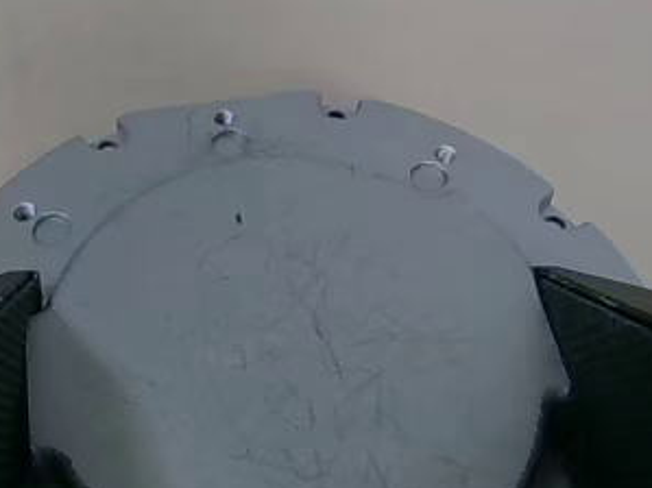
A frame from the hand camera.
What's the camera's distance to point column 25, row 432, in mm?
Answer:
about 85 mm
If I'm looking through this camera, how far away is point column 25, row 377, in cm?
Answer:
about 8.6 cm
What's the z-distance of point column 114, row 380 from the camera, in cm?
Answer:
about 8.6 cm
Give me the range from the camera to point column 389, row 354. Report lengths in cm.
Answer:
about 9.2 cm
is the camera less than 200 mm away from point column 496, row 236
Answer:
yes
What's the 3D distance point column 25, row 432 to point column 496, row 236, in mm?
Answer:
about 57 mm
